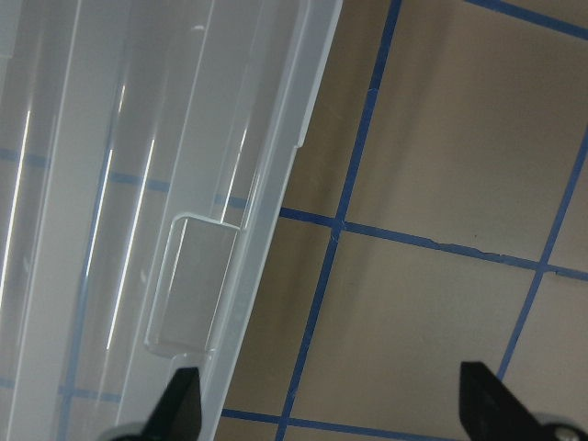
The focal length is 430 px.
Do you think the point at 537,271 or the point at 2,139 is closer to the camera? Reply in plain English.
Should be the point at 2,139.
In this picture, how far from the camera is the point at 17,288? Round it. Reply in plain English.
I'd estimate 42 centimetres.
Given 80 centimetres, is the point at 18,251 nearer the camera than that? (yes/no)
Yes.
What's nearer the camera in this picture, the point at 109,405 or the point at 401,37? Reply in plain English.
That's the point at 401,37.
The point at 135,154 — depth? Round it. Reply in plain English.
The depth is 40 centimetres.
